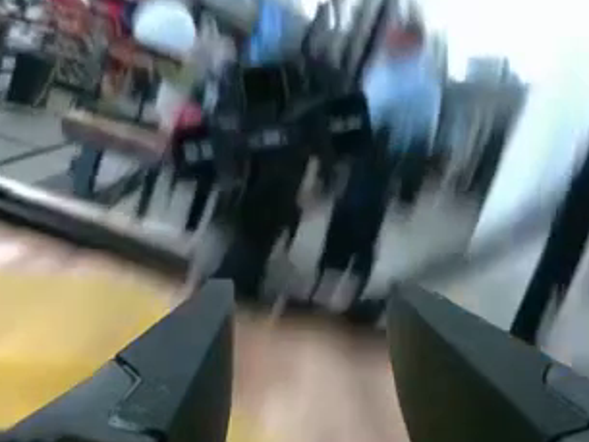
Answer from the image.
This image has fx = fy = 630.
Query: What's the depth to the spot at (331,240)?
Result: 75.9 cm.
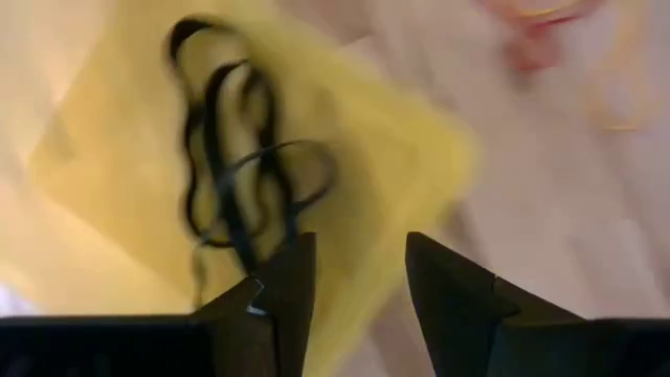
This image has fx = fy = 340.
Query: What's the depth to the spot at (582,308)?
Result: 20.8 cm.
